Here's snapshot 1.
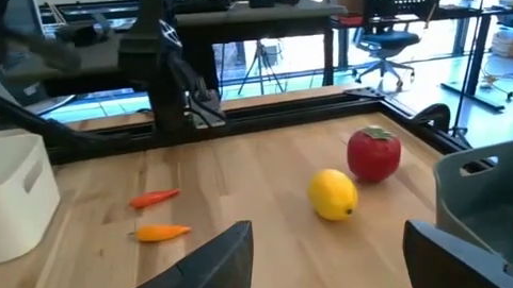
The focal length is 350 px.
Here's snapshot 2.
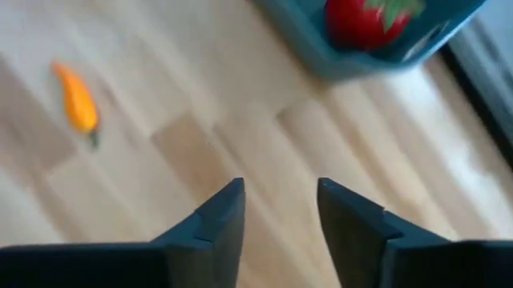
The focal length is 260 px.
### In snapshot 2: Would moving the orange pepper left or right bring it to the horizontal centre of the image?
Right.

